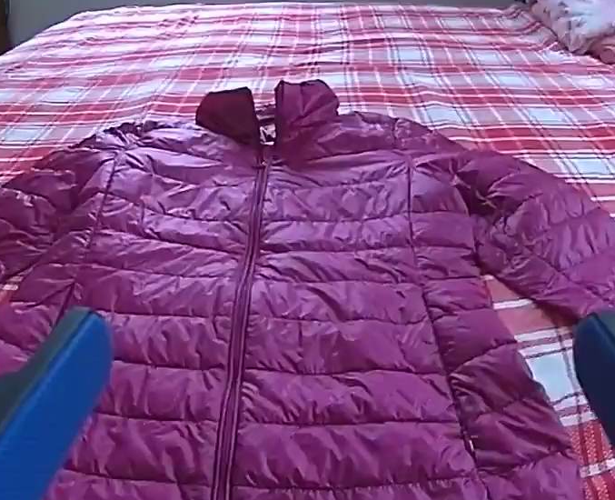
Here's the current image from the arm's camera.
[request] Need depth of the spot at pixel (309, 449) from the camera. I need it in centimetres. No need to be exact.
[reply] 32 centimetres
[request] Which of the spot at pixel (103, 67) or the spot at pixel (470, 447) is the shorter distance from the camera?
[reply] the spot at pixel (470, 447)
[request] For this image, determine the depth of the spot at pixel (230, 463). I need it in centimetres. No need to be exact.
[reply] 32 centimetres
